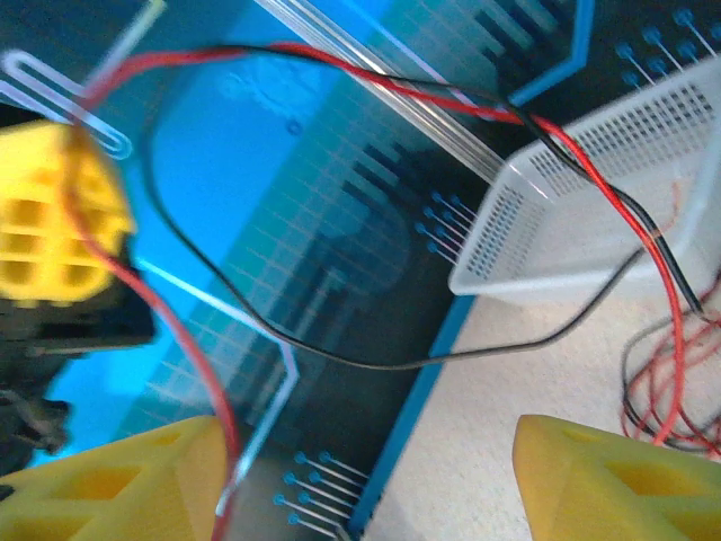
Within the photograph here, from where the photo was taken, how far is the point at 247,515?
70.7cm

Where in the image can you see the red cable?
[213, 378]

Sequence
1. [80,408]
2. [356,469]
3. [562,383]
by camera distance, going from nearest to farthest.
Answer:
[562,383]
[80,408]
[356,469]

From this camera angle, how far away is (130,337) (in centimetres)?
19.9

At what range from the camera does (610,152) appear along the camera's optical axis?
59.4 cm

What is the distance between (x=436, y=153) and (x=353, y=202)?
0.206 metres

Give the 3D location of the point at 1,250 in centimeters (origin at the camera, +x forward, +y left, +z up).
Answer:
(14.9, 12.3, 0.8)

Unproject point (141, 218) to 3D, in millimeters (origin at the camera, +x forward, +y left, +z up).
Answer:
(674, 339, 88)

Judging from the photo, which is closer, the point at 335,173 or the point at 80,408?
the point at 80,408

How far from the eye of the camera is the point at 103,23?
66.8cm

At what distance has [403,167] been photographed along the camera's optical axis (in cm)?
84.0

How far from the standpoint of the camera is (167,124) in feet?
2.277

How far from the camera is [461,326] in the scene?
31.17 inches

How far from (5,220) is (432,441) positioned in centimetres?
63.7

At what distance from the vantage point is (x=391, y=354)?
808 millimetres

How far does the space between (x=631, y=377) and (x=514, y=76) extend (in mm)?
481

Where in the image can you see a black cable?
(385,366)

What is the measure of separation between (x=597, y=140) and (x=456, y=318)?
37.4cm

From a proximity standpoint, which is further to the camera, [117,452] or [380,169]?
[380,169]
